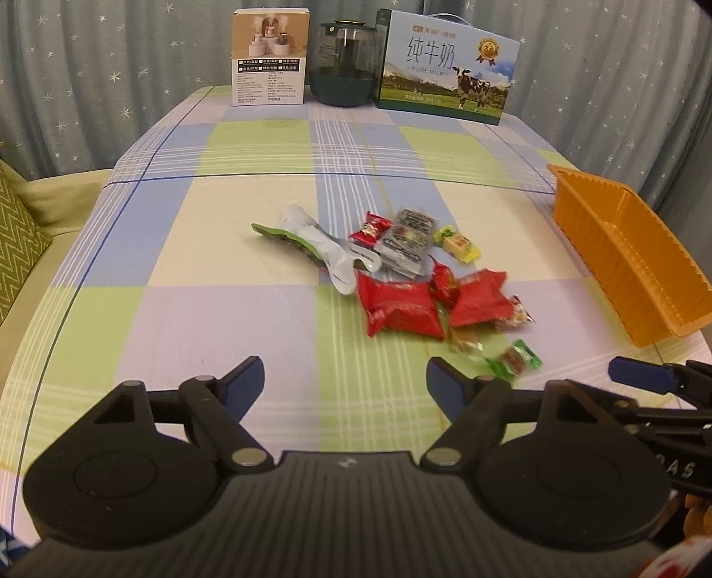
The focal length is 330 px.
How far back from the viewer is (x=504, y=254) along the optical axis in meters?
0.317

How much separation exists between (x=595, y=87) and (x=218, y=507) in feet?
4.209

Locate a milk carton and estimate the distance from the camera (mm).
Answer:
[445, 71], 521 mm

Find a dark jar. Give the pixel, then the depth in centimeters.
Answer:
(345, 67), 50.3 centimeters

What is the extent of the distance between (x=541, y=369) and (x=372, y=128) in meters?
0.424

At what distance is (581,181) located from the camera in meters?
0.360

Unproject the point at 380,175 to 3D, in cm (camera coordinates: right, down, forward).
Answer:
(4.1, -13.0, 39.1)

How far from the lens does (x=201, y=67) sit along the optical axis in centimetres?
64.0

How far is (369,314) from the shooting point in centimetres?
22.4

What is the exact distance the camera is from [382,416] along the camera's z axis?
0.196 m

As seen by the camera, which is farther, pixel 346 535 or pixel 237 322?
pixel 237 322

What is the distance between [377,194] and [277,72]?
1.119ft

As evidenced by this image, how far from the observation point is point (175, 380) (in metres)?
0.193

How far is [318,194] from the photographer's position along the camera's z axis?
13.75 inches

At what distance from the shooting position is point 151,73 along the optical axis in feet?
2.031

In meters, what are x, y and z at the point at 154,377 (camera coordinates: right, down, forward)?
(-0.131, 0.065, 0.192)

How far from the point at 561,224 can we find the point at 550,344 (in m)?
0.203

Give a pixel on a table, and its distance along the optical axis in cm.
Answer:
[178,311], 23.1 cm

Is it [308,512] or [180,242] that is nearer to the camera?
[308,512]

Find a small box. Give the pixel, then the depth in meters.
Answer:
[269,58], 0.474 meters

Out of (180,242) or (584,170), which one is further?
(584,170)
